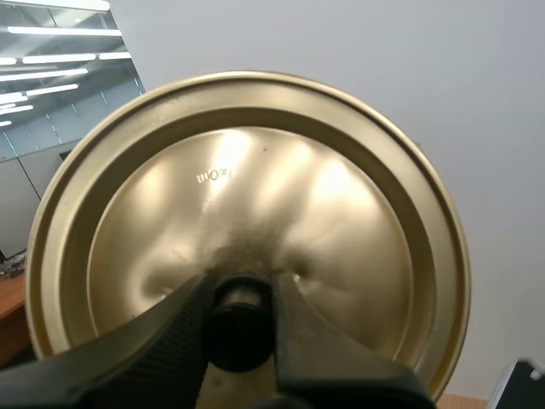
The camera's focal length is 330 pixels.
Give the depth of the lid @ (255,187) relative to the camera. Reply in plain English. The depth of the lid @ (255,187) is 0.14 metres.
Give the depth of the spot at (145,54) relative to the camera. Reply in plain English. The depth of the spot at (145,54) is 0.53 metres.
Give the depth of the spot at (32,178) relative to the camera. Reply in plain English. The depth of the spot at (32,178) is 2.43 metres.
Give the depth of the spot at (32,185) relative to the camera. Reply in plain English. The depth of the spot at (32,185) is 2.43 metres.
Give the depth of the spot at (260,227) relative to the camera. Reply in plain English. The depth of the spot at (260,227) is 0.14 metres.
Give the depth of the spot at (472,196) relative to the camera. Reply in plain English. The depth of the spot at (472,196) is 0.42 metres.
